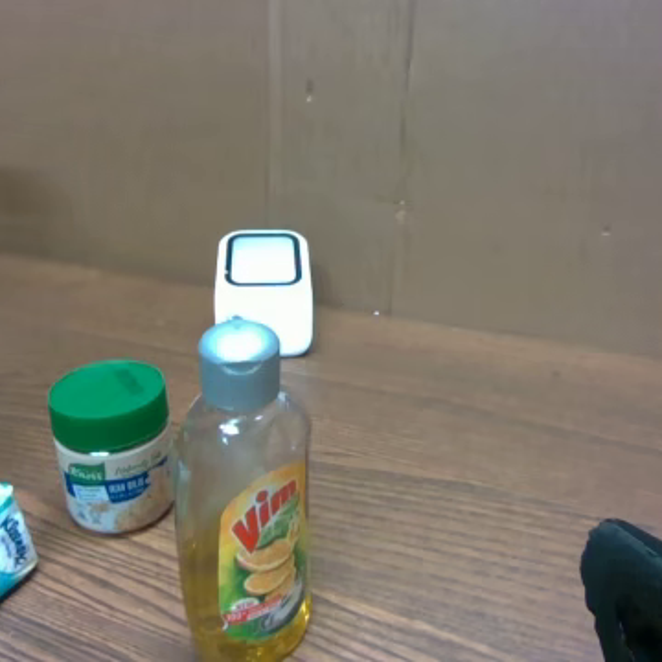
sideways offset the yellow dish-soap bottle located at [241, 447] vs gripper
(in millimetres) Left 23 millimetres.
